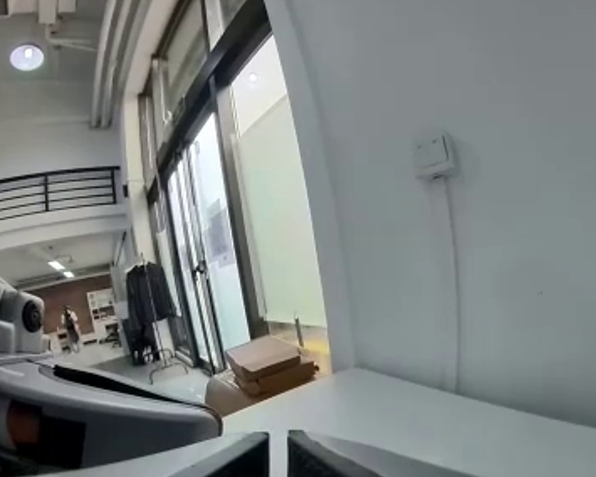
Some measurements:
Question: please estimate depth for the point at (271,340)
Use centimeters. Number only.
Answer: 87.9

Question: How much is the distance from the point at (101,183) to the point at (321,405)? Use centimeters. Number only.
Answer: 560.1

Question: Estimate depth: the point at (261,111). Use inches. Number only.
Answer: 61.8

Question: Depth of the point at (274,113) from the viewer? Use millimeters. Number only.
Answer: 1444

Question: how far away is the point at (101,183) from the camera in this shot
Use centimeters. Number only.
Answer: 423.6

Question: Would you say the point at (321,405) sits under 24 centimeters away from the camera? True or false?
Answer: False.

